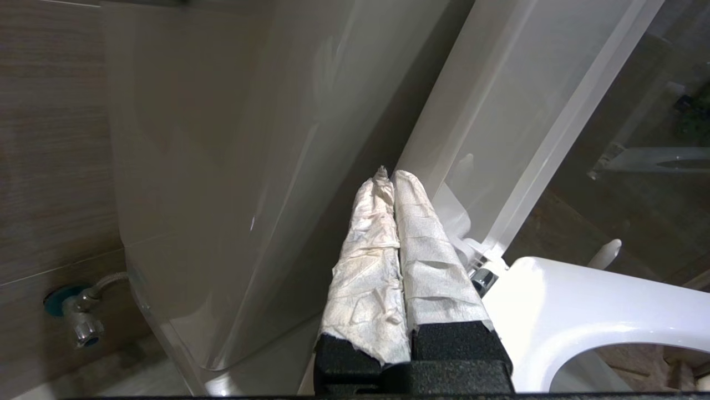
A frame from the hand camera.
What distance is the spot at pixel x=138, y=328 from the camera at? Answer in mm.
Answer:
643 millimetres.
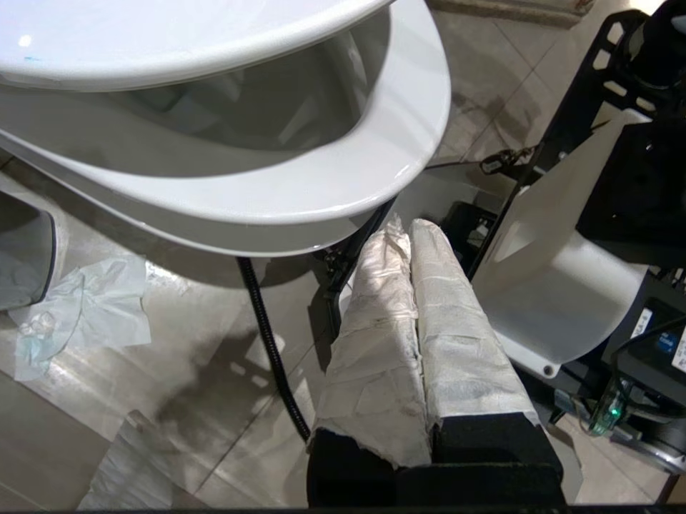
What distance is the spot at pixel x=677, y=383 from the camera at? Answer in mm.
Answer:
456 millimetres.
